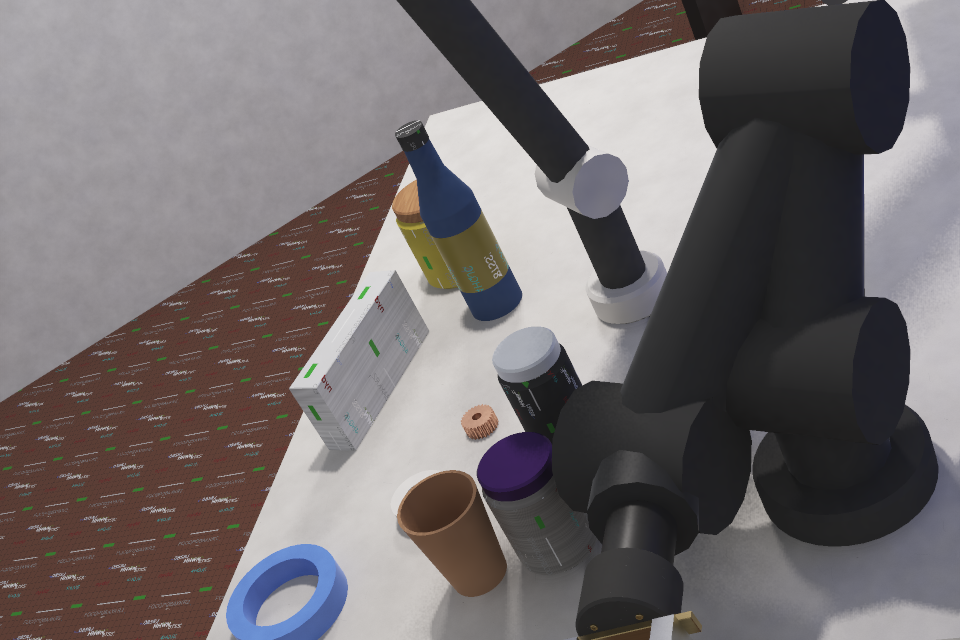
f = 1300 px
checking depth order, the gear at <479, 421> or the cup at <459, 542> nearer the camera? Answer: the cup
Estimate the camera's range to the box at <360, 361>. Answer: about 132.9 centimetres
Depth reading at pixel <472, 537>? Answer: about 105.0 centimetres
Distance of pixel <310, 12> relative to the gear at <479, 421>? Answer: about 253.1 centimetres
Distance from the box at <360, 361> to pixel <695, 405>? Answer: about 48.6 centimetres
